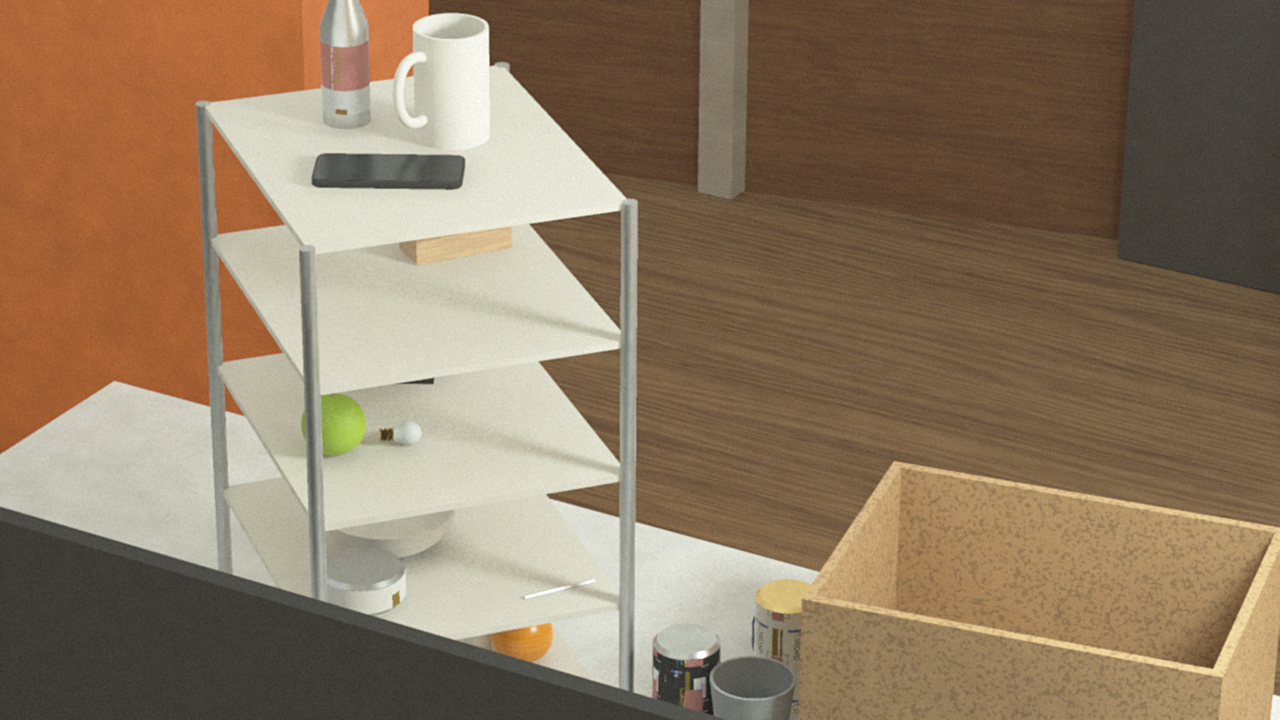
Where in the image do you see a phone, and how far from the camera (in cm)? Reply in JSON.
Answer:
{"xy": [388, 171], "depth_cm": 349.2}

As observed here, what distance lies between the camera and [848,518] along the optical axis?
575.5 centimetres

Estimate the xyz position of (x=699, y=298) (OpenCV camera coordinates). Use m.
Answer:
(0.103, -0.107, 6.474)

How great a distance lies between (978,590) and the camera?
12.370 feet

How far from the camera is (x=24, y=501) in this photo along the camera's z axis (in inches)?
162.65

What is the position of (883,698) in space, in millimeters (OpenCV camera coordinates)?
(229, 319, 3516)

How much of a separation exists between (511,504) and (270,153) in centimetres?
48.8

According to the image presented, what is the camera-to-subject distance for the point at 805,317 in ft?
21.02

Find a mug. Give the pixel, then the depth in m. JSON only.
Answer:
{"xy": [447, 82], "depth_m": 3.531}

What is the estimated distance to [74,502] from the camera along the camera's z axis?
413.0 cm

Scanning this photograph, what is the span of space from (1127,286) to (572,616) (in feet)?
10.08

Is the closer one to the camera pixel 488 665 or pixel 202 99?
pixel 488 665

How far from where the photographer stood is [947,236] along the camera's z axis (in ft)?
22.04

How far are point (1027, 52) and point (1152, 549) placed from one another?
119.16 inches

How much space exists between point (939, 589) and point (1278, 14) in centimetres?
275.1

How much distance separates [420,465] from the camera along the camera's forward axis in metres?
3.59

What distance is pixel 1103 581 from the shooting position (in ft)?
12.19

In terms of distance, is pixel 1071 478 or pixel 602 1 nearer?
pixel 1071 478

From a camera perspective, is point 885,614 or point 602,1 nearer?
point 885,614
